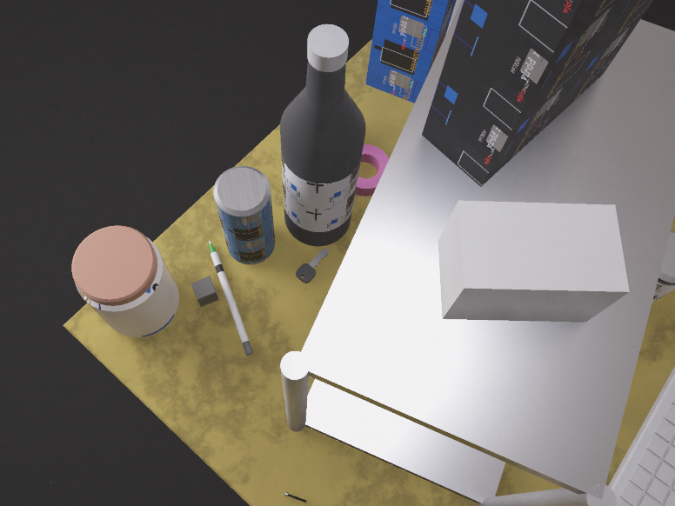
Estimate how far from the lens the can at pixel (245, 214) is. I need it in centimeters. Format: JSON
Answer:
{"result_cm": 62}
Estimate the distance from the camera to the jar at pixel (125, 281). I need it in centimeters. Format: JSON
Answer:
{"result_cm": 60}
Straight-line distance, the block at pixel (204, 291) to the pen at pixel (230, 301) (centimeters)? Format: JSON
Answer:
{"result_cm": 3}
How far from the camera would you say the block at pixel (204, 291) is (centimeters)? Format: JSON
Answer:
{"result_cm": 70}
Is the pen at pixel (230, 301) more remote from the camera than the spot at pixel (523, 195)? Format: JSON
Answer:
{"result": true}
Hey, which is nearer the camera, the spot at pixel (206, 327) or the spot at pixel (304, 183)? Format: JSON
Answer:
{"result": "spot at pixel (304, 183)"}
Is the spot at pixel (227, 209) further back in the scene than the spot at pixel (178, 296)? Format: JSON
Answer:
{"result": false}
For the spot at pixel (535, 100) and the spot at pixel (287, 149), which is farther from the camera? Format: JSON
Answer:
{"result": "spot at pixel (287, 149)"}
